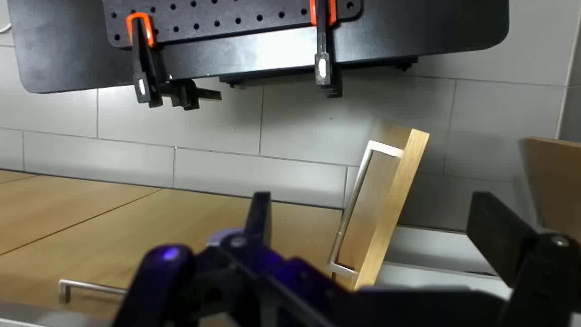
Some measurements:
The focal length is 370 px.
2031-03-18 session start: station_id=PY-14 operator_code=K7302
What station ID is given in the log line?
PY-14
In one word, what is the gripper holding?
nothing
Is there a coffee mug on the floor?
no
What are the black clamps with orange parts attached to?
the edge of the black table
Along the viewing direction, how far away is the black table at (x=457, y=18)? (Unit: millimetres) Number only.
393
